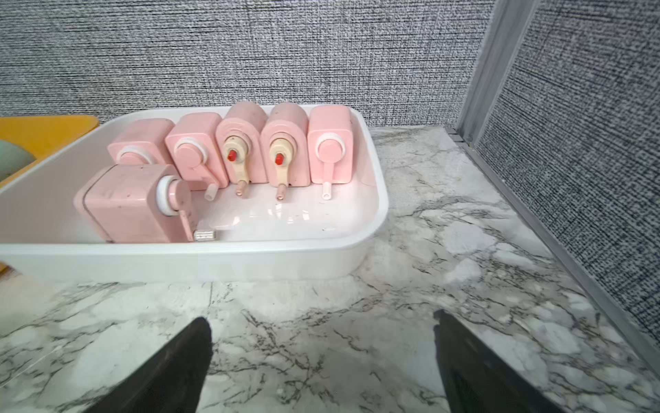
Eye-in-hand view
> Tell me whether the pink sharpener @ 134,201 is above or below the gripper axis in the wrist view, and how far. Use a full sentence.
In the end effector frame, the vertical misalignment between the approach axis and the pink sharpener @ 134,201 is 2 mm up.
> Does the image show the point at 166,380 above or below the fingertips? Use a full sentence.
The point at 166,380 appears below the fingertips in the image.
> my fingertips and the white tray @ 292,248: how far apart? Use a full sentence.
The white tray is located 68 mm from the end effector's fingertips.
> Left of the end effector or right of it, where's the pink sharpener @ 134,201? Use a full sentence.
Compared with the jaws, the pink sharpener @ 134,201 is off to the left.
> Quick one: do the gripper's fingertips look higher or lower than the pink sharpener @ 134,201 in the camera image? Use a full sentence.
In the camera image, the gripper's fingertips appear lower than the pink sharpener @ 134,201.
